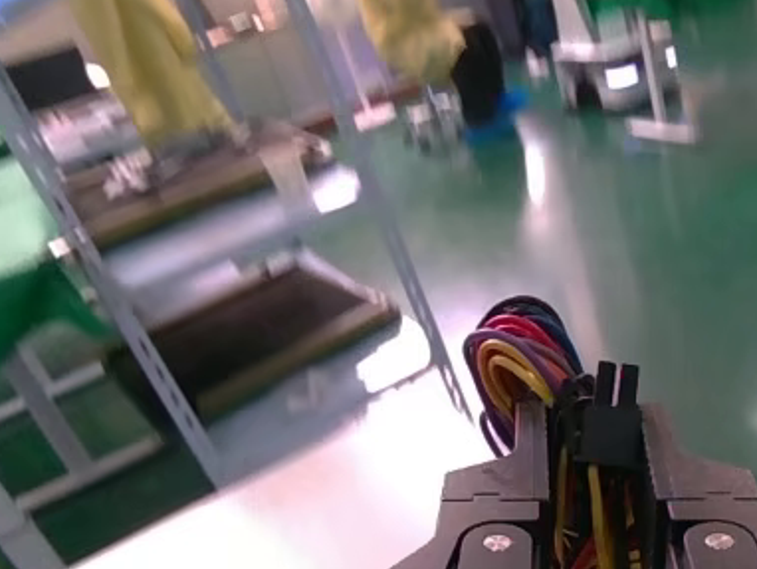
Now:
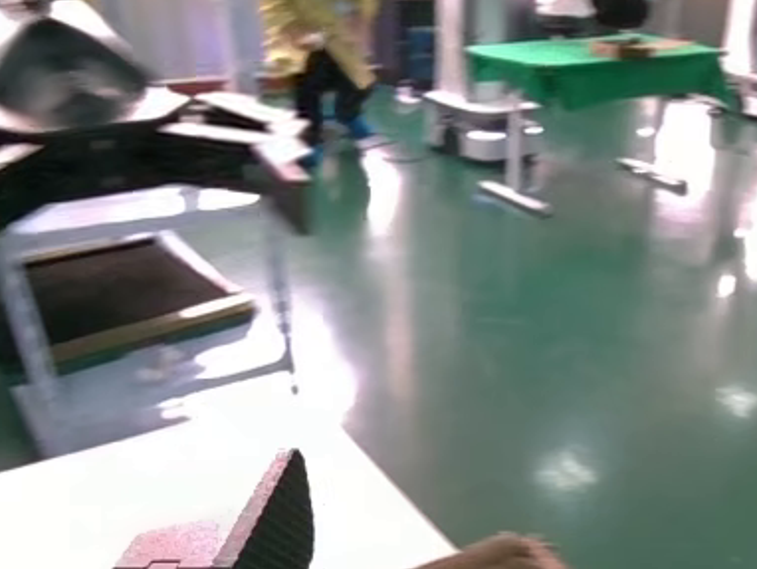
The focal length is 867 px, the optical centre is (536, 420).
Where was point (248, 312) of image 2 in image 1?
[392, 317]
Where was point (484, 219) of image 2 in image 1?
[638, 166]
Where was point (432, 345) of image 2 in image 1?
[603, 311]
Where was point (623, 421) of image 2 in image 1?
out of view
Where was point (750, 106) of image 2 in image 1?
out of view
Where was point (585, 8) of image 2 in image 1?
out of view
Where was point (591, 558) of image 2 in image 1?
out of view
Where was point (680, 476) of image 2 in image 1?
out of view
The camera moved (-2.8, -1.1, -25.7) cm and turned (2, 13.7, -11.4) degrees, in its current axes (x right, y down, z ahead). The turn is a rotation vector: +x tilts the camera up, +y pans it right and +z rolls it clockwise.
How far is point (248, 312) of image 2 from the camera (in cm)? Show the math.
Match in image 1: (392, 317)
Lens distortion: small
With the camera's turn undone = (392, 317) rotated by (-2, -13.7, 11.4) degrees = (191, 292)
Disparity in x = 191 - 248 = -57 px
Pixels from centre = 191 - 536 = -345 px
Depth = (focal length * move right - pixels from centre * move ahead) / disparity = (867 * (-2.8) - (-345) * (-25.7)) / (-57) = (-2427.6 - 8866.5) / (-57) = -11294.1 / (-57) = 198.1 cm
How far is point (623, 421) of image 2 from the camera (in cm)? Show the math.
Match in image 1: out of view, so can't triangulate
Depth by eye ~ 252.0 cm
